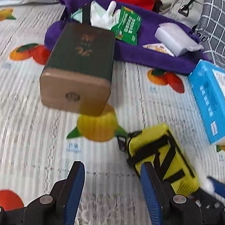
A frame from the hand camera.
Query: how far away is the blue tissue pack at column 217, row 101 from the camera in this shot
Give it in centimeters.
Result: 25.7 cm.
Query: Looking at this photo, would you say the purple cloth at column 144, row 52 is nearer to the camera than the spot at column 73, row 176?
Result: Nope.
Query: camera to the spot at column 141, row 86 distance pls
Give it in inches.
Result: 11.5 in.
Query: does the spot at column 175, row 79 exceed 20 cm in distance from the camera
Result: Yep.
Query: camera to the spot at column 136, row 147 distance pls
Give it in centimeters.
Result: 21.0 cm.
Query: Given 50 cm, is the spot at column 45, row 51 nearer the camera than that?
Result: Yep.
